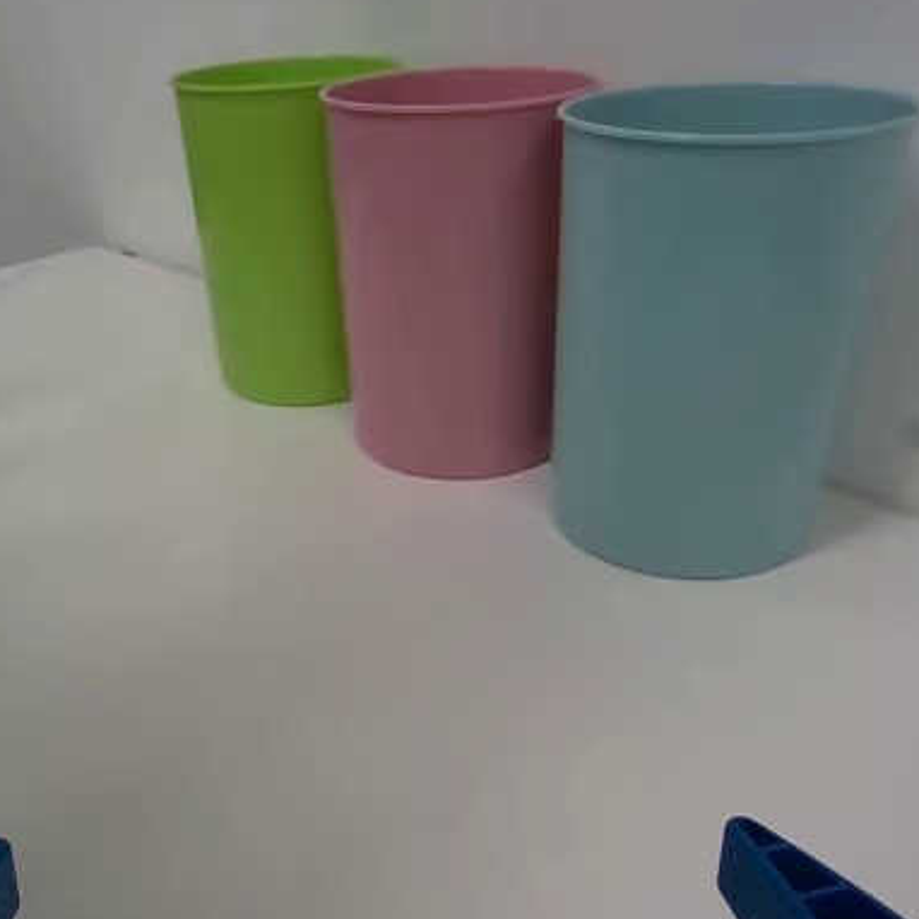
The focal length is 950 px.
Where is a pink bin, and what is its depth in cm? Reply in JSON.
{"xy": [446, 215], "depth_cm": 51.5}
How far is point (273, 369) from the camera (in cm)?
70.8
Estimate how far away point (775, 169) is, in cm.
38.2
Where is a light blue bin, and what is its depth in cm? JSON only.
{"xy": [715, 289], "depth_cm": 41.8}
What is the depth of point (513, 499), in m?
0.59
